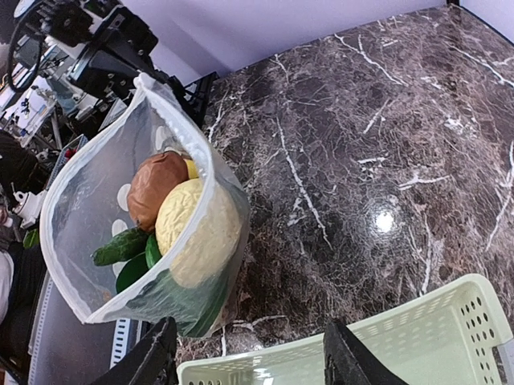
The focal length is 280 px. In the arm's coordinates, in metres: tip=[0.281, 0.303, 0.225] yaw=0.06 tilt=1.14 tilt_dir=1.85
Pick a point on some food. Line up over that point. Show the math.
Food: at (159, 174)
Spot straight below the gripper: (339, 350)
Error right in the picture ~ -0.091 m
Error up in the picture ~ 0.127 m
Picture right, in the arm's axes = (cos(yaw), sin(yaw)) = (cos(0.06), sin(0.06)) = (0.998, 0.060)
Picture up, in the arm's axes = (-sin(yaw), cos(yaw)) = (-0.060, 0.998)
Move = error right * picture right + error up * picture up = -0.091 * (0.998, 0.060) + 0.127 * (-0.060, 0.998) = (-0.098, 0.121) m
New position = tip + move = (0.281, 0.303) + (-0.098, 0.121) = (0.183, 0.424) m
Distance to move = sqrt((-0.098)**2 + 0.121**2) = 0.156 m
Lined up before the move (within 0.02 m)? 0.156 >= 0.02, so no
